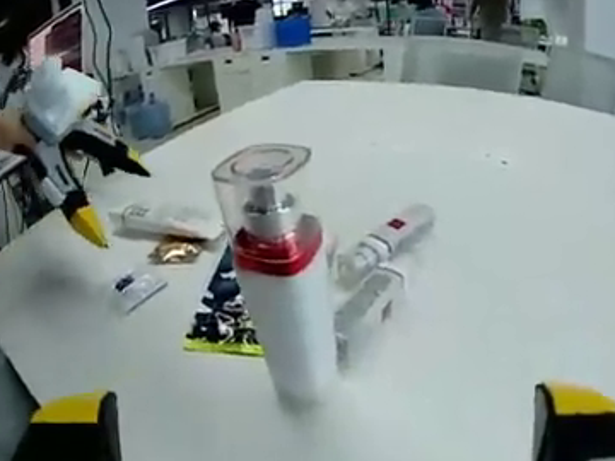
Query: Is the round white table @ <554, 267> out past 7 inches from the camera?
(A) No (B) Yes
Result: B
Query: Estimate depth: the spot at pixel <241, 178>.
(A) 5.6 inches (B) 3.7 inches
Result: A
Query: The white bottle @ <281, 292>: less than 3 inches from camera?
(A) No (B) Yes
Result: A
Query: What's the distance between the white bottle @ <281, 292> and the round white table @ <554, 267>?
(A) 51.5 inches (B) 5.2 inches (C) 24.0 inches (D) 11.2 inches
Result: D
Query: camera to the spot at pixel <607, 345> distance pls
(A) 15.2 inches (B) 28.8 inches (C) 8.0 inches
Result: C
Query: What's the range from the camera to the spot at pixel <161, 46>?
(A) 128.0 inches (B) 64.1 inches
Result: A
